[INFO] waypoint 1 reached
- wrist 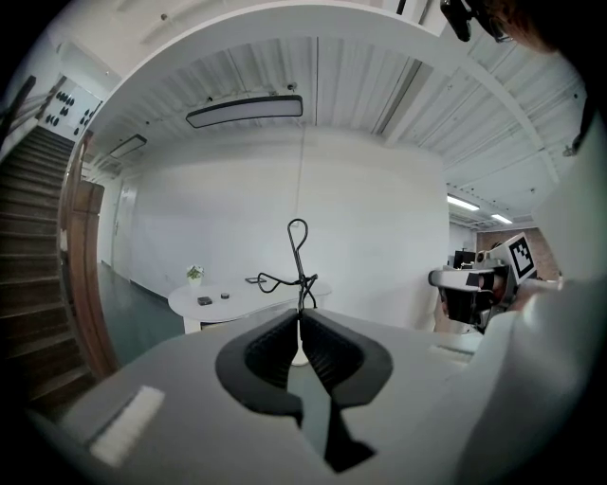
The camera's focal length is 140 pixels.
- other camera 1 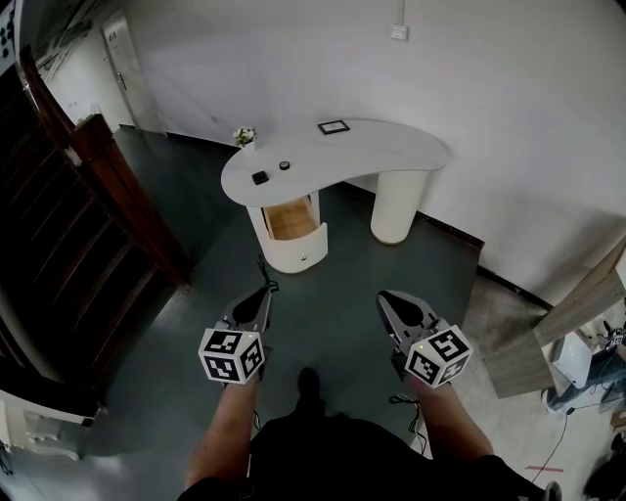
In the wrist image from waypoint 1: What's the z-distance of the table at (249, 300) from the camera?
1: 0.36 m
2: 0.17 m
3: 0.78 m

3

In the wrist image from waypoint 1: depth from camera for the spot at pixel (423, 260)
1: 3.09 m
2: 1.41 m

2

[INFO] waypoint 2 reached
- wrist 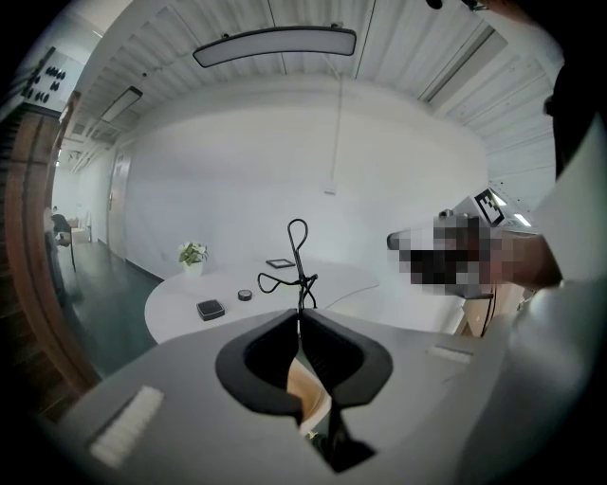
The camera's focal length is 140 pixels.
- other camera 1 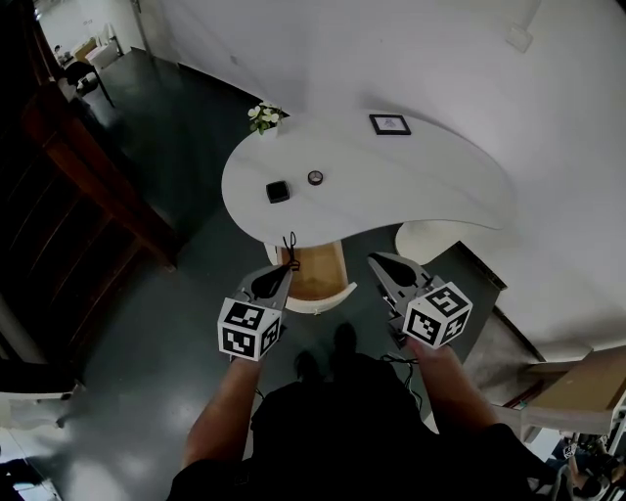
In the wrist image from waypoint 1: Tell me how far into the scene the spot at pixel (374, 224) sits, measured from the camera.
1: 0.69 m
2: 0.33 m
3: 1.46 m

3

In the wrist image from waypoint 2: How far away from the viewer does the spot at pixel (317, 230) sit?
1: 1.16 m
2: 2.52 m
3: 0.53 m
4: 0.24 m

1

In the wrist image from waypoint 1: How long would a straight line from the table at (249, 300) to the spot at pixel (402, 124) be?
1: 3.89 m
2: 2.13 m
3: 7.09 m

2

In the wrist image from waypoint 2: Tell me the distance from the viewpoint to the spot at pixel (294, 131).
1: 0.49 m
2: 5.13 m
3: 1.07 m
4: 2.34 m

3

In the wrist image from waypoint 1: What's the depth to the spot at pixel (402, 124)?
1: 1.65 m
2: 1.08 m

2

